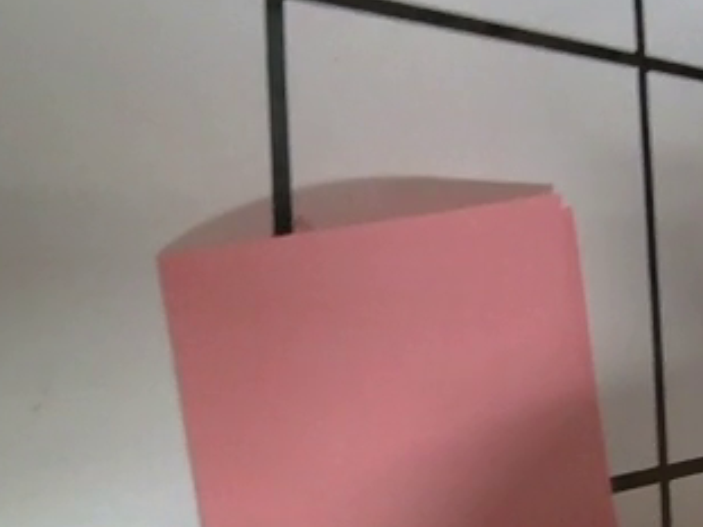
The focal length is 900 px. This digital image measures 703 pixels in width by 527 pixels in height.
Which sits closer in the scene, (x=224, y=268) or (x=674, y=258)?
(x=224, y=268)

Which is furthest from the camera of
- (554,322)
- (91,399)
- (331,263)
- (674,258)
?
(674,258)

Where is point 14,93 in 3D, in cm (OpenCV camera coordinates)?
(-4.9, -2.5, 13.6)

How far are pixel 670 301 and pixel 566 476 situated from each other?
0.054 metres

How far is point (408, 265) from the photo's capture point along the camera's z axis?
17.2 cm

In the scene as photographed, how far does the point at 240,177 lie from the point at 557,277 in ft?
0.251

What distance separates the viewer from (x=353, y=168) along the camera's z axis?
0.549 ft

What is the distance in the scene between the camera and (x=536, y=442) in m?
0.186

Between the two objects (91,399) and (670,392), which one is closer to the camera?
(91,399)

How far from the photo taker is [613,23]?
0.210 metres

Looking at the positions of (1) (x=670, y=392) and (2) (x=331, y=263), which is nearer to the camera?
(2) (x=331, y=263)

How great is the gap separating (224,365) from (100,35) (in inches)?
2.20

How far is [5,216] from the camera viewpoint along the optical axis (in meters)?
0.134

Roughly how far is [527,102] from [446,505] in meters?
0.087

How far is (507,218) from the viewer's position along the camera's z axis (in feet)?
0.613

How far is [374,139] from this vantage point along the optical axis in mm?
170

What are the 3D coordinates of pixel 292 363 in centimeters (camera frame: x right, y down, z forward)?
(-1.0, 1.7, 15.7)

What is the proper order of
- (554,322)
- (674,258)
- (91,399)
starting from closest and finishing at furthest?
(91,399), (554,322), (674,258)

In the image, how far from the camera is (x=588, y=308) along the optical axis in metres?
0.198

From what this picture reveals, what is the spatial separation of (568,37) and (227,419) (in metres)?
0.116

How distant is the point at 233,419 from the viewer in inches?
5.93

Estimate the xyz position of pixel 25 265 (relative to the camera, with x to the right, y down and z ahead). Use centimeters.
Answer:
(-4.7, 0.0, 13.5)

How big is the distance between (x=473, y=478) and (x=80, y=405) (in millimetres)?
79
